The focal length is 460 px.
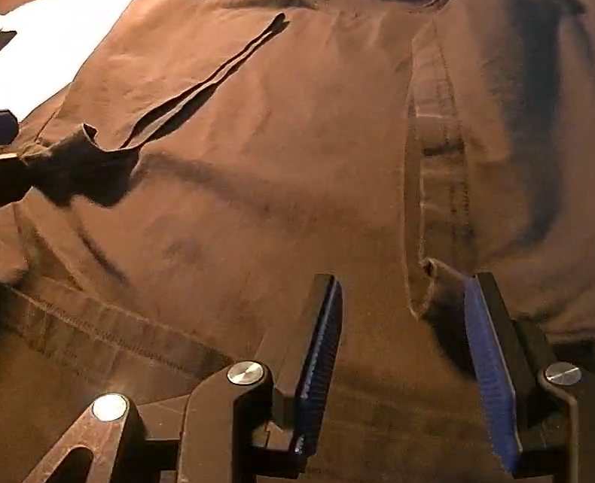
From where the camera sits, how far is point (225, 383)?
0.083 metres

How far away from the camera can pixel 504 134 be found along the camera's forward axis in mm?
182

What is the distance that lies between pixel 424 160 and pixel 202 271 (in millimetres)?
108

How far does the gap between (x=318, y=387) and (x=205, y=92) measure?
0.732ft

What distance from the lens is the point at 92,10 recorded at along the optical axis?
405mm

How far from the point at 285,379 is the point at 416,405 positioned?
2.95 inches

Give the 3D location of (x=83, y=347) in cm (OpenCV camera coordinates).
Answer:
(-9.2, 4.7, 17.9)

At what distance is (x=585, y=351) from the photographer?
0.421 ft

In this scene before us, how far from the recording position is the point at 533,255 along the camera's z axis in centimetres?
15.5

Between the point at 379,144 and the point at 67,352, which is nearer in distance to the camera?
the point at 67,352

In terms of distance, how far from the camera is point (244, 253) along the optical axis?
19.4 centimetres

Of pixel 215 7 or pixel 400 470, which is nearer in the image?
pixel 400 470

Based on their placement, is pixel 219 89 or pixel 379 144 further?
pixel 219 89

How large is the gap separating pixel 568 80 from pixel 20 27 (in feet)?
1.805

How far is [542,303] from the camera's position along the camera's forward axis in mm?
145

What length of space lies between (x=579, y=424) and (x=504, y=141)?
148 millimetres

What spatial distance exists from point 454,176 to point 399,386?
92 millimetres

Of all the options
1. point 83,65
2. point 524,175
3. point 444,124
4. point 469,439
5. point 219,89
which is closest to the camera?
point 469,439

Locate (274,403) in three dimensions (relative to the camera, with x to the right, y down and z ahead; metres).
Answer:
(-0.005, 0.029, 0.080)

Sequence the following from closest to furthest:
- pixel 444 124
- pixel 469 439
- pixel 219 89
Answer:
pixel 469 439 → pixel 444 124 → pixel 219 89

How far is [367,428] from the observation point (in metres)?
0.139

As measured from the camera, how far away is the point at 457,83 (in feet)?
0.680

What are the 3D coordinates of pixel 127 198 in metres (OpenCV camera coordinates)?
(-0.089, -0.019, 0.230)
